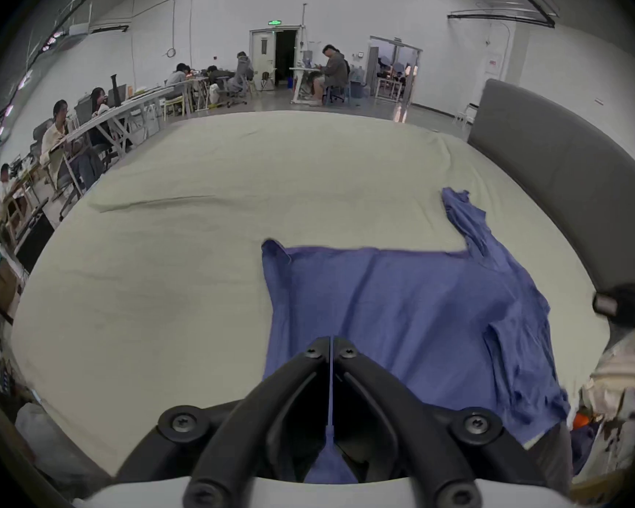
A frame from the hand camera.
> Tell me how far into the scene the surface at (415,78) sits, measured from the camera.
463 centimeters
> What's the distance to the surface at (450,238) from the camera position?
38 centimeters
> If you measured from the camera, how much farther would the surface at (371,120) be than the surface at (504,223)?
55 centimeters
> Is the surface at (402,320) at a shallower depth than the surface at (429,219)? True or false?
true
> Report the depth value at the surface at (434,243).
36 centimeters
